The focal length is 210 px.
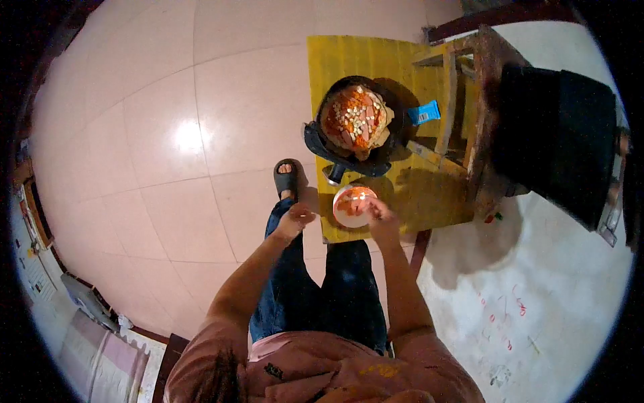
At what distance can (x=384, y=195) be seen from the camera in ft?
2.12

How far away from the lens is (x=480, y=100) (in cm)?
25.0

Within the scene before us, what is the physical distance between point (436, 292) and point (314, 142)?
41.54 inches

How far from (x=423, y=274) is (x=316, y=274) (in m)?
0.82

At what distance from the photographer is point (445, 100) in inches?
14.07

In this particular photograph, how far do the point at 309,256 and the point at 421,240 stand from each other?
75.7 cm

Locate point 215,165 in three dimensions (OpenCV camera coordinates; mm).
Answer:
(-552, -180, 941)

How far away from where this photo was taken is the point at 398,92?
485 mm

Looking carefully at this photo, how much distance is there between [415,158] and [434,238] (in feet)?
2.02

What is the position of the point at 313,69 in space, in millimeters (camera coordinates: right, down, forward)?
(-28, -340, 460)

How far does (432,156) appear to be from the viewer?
1.441ft

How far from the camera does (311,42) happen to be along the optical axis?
0.42 meters

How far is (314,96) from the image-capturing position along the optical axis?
48.1cm

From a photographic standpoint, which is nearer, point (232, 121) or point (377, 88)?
point (377, 88)

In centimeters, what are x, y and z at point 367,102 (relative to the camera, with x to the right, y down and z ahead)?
(11.2, -25.4, 48.1)

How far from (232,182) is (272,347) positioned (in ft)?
2.67

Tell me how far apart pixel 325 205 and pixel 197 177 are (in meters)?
0.77

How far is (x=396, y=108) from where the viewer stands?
0.50 metres

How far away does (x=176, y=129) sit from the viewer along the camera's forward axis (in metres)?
0.83
